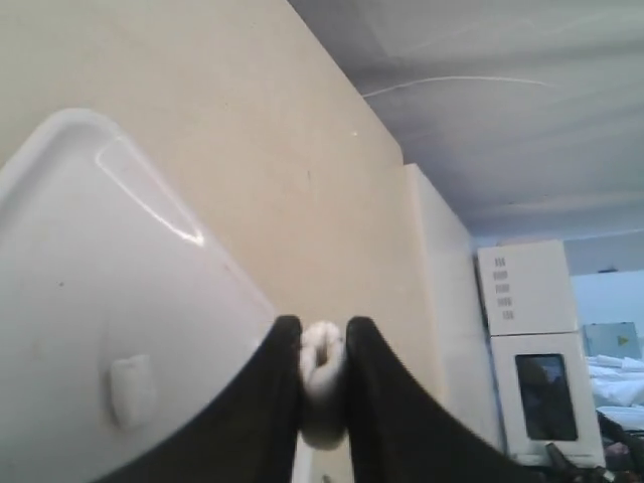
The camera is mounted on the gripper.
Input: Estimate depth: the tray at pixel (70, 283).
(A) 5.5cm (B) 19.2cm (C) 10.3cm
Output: B
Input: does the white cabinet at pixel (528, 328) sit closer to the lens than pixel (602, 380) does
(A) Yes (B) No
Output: A
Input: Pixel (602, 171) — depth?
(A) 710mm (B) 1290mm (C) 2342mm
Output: B
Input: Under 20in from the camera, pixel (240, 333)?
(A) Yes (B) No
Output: A
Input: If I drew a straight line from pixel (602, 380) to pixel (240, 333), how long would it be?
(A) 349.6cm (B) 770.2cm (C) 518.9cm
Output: A
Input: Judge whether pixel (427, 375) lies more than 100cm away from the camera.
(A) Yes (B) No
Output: B
